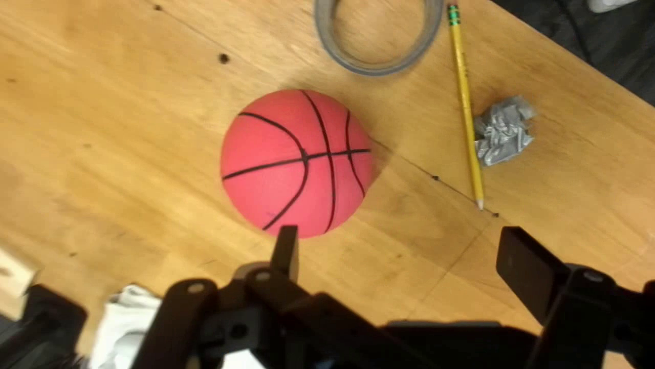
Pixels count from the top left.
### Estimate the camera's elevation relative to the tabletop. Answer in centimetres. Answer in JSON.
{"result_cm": 34.3}

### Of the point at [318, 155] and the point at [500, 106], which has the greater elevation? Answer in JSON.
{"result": "point at [318, 155]"}

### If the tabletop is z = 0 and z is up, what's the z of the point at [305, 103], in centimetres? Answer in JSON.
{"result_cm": 8.1}

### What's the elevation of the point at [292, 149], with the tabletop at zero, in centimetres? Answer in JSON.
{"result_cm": 10.7}

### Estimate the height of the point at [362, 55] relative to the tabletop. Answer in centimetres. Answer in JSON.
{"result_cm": 0.0}

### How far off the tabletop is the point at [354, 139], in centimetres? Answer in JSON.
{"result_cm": 7.5}

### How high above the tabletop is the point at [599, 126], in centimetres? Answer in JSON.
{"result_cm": 0.0}

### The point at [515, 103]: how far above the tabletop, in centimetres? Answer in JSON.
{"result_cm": 2.0}

